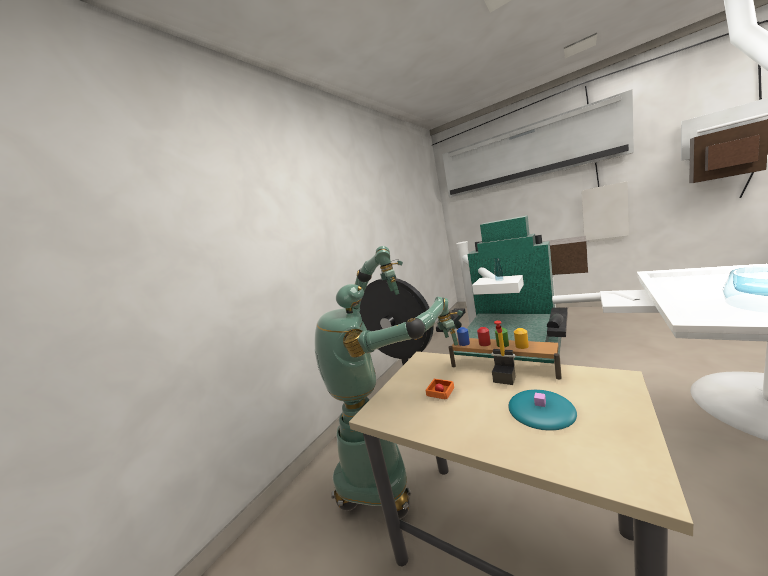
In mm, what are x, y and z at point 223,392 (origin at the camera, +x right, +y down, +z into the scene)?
(-998, 650, 1770)

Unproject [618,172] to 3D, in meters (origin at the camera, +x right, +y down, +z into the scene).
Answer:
(2.846, -1.402, 3.454)

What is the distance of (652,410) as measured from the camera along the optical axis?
101.9cm

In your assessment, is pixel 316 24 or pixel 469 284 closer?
pixel 316 24

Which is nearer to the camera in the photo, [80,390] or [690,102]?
[80,390]

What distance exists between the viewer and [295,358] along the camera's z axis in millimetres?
2218

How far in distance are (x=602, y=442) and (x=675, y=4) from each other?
3729 mm

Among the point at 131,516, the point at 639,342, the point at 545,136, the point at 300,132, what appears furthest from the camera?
the point at 545,136

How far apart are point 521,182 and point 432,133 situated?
1569 mm

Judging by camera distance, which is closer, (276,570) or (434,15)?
(276,570)

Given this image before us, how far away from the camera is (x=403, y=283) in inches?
83.00

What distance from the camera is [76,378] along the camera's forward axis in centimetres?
126.6

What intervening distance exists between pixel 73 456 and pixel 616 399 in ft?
7.505

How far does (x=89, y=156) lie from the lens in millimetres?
1335

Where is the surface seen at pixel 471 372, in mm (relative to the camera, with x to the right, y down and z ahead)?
(459, 443, 1492)

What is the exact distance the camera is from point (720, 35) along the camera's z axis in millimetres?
2775

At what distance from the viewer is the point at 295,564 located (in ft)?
5.124

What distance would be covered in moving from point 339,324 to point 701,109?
4360 millimetres

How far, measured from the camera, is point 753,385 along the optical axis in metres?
2.021

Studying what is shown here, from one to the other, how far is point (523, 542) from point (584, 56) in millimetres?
4344

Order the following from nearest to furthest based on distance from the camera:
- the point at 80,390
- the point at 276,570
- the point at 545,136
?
the point at 80,390 → the point at 276,570 → the point at 545,136

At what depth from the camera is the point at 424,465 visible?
2013 millimetres

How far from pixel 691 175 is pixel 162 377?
4957 millimetres
